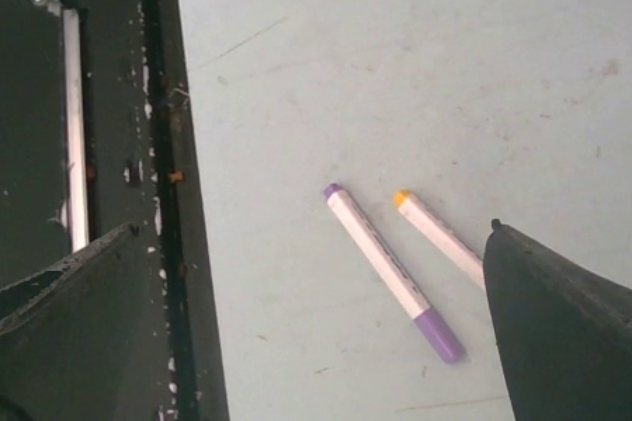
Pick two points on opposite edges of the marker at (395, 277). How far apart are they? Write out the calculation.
True size ≈ 12.2 cm
Endpoints: (328, 187), (458, 360)
Size in pixels = sqrt((458 - 328)^2 + (360 - 187)^2) = 216 px
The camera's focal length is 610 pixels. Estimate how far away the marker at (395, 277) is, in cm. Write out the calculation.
Distance = focal length * true size / size in pixels = 610 * 12.2 / 216 = 34.5 cm
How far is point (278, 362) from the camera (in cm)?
35.1
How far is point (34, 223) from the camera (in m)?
0.390
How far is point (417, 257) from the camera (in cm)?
35.7
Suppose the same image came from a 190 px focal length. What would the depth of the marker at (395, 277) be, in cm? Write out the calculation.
Distance = focal length * true size / size in pixels = 190 * 12.2 / 216 = 10.7 cm
